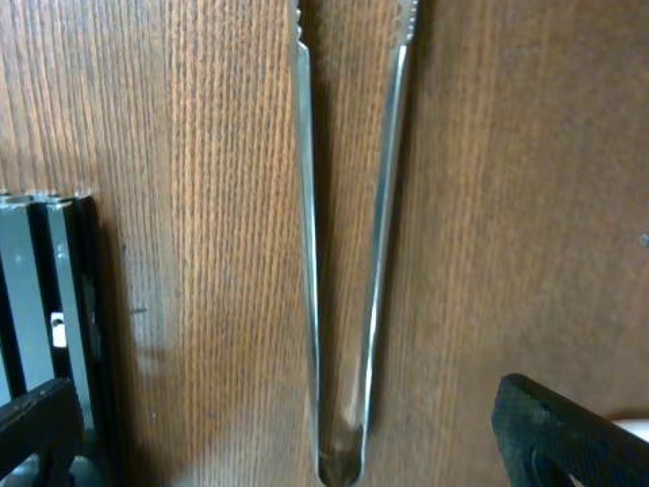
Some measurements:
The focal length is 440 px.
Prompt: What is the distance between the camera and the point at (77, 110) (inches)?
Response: Approximately 6.1 inches.

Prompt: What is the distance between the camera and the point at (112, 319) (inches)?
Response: Approximately 7.1 inches.

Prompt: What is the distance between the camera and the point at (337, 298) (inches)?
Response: Approximately 7.1 inches.

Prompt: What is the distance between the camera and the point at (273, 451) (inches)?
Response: Approximately 8.1 inches.

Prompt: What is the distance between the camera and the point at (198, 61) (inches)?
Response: Approximately 6.0 inches.

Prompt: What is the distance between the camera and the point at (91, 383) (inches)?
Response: Approximately 6.7 inches.

